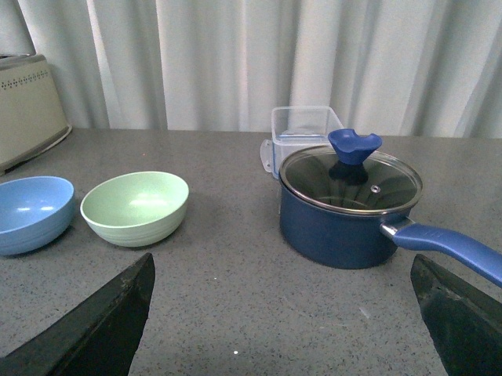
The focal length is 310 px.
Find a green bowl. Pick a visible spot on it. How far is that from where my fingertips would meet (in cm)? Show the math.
Where the fingertips would meet: pixel (275, 261), depth ~ 10.0 cm
Green bowl: pixel (136, 207), depth ~ 45.9 cm
Ahead = object depth - fingertip depth = 45.9 - 10.0 = 35.9 cm
Right of the fingertips ~ -17.7 cm
Down from the fingertips ~ 0.0 cm
Distance = sqrt(ahead**2 + right**2 + down**2) = sqrt(35.9**2 + (-17.7)**2 + 0.0**2) = 40.0 cm
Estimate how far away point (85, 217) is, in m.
0.365
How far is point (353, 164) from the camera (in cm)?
37.2
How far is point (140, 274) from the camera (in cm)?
8.7
